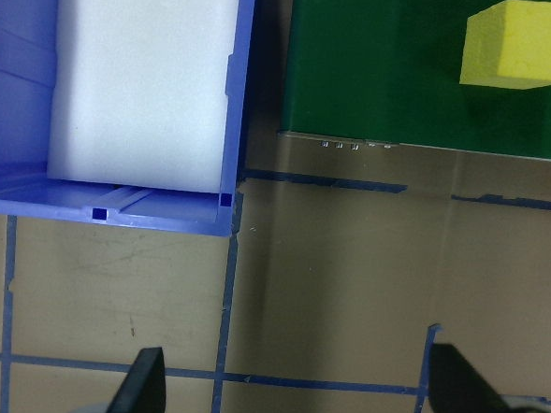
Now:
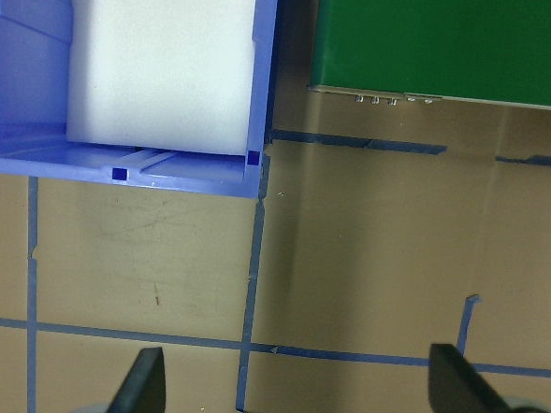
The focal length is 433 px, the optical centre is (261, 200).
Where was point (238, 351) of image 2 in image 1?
[212, 381]
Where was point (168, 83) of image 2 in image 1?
[147, 125]
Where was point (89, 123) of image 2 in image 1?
[69, 162]
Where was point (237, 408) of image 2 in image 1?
out of view
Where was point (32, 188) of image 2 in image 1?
[10, 222]
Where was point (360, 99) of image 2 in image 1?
[325, 144]
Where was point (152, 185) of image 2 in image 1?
[131, 224]
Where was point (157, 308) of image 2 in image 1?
[132, 339]
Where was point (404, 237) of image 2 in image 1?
[369, 270]
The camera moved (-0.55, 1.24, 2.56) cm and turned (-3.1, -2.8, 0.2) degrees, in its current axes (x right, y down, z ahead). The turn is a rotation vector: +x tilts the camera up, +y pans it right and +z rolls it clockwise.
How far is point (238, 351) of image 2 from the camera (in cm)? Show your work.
In image 1: (212, 381)
Lens distortion: small
Without the rotation = (212, 381) rotated by (3.1, 2.8, -0.2) degrees = (235, 353)
Shift in x = 235 − 238 = -3 px, too small to triangulate
Estimated depth ≈ 49.0 cm
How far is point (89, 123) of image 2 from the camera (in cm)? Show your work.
In image 1: (69, 162)
Lens distortion: small
Without the rotation = (69, 162) rotated by (3.1, 2.8, -0.2) degrees = (93, 140)
Shift in y = 140 − 123 = 17 px
Pixels from centre = 140 − 200 = -60 px
Depth = (focal length × move down − pixels from centre × move ahead) ÷ shift = (433 × 1.24 − (-60) × 2.56) ÷ 17 = (536.92 − (-153.6)) ÷ 17 = 690.52 ÷ 17 = 40.6 cm
